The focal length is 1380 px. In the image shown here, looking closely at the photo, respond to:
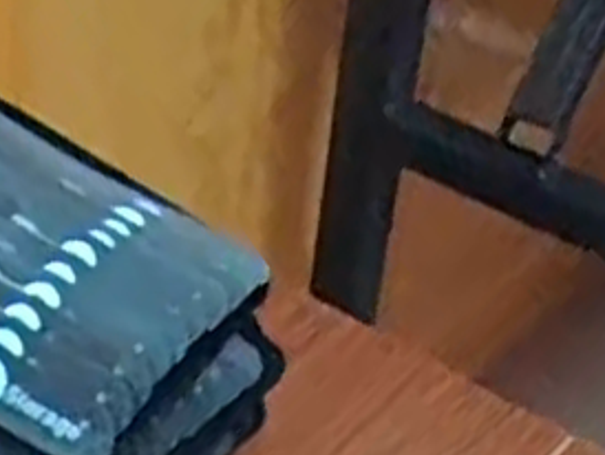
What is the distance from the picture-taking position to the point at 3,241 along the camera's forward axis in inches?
15.14

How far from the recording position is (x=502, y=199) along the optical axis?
719 mm

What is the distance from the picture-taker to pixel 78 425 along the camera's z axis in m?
0.354

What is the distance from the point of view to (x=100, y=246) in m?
0.383

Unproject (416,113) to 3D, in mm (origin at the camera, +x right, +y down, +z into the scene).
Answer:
(59, -59, 737)

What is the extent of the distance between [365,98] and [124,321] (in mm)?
401

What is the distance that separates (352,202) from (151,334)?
0.423m

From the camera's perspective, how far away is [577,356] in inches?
29.72

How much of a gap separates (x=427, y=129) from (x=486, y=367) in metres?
0.158

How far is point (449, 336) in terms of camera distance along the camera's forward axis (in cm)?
80.8

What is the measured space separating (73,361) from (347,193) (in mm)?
427

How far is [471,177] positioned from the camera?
0.729 meters

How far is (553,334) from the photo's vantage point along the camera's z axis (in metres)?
0.756

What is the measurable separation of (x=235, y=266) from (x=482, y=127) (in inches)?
13.84

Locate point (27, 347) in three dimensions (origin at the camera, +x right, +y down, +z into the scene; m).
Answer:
(-0.074, 0.032, 0.366)

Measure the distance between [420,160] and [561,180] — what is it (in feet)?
0.271

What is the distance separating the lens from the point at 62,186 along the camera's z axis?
398 mm

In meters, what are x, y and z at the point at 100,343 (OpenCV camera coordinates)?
(-0.054, 0.031, 0.364)
